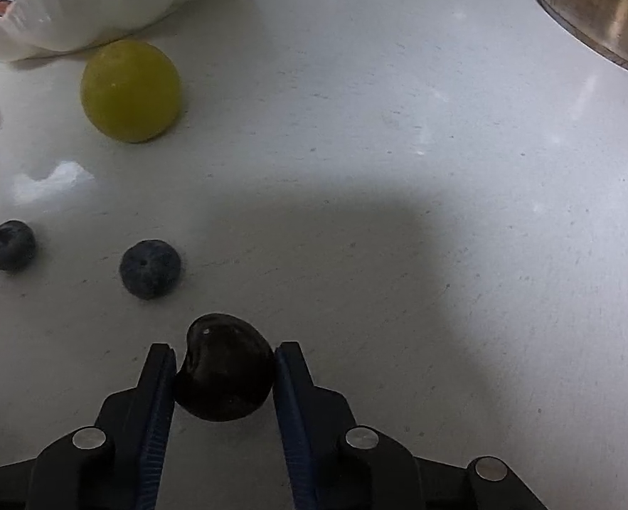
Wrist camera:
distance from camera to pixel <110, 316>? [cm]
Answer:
14.8 centimetres.
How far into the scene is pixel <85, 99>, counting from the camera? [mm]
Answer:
170 millimetres.
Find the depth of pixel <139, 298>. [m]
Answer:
0.153 metres.
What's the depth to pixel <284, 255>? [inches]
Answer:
6.6 inches.
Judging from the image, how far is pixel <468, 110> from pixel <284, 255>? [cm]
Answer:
13.2 centimetres.
